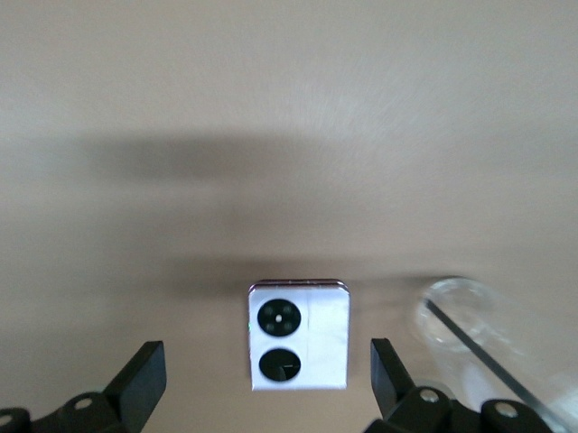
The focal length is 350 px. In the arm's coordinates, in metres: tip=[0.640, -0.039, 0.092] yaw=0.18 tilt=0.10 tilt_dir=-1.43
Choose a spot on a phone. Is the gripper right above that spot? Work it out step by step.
Phone: pixel (299, 336)
Where the gripper would land: (275, 270)
Offset right in the image ≈ 0.016 m
Offset up in the image ≈ -0.047 m
Image right, in the arm's axes = (cos(yaw), sin(yaw)) = (cos(0.18), sin(0.18)) = (0.984, 0.179)
Image up, in the arm's axes = (-sin(yaw), cos(yaw)) = (-0.179, 0.984)
Move = offset right × image right + offset up × image up = 0.016 × (0.984, 0.179) + (-0.047) × (-0.179, 0.984) = (0.024, -0.043) m
Target = tip + move = (0.640, -0.039) + (0.024, -0.043) = (0.664, -0.082) m
Length of the move = √(0.024² + (-0.043)²) = 0.049 m
Lined up (within 0.02 m)? 0.049 ≥ 0.02, so no
